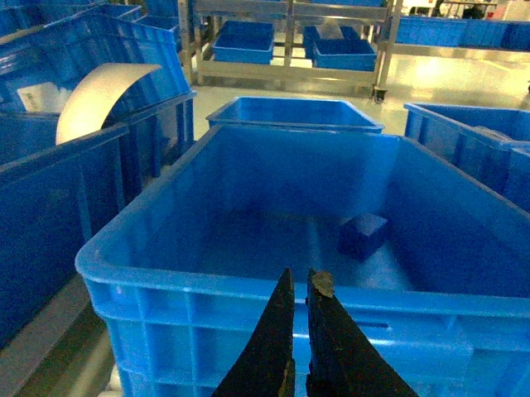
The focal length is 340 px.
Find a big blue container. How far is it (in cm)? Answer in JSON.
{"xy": [299, 113], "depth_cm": 95.7}
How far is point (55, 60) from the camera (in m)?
0.540
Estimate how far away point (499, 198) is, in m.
0.301
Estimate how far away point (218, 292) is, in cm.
15.9
